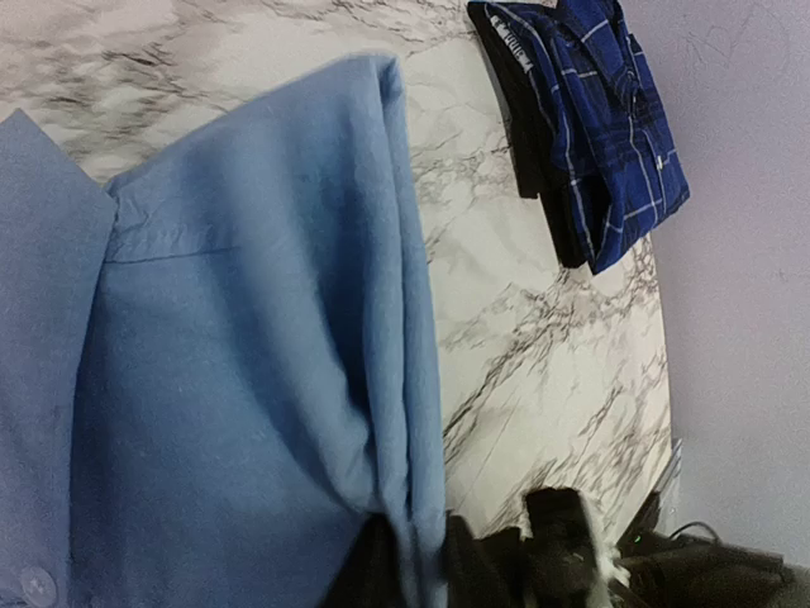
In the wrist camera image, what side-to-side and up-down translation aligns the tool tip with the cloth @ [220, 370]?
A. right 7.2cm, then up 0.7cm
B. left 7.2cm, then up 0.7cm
B
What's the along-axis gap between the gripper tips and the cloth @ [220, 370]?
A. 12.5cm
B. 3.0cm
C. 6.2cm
C
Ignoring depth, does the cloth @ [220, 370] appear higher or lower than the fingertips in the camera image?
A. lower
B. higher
B
